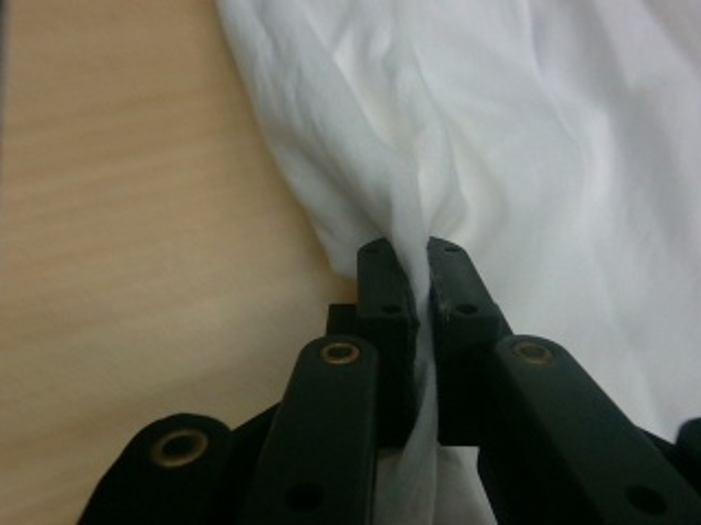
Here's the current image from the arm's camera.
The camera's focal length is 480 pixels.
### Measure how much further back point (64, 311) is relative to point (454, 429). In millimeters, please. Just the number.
50

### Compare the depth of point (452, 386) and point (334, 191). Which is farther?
point (334, 191)

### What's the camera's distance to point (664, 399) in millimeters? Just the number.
109

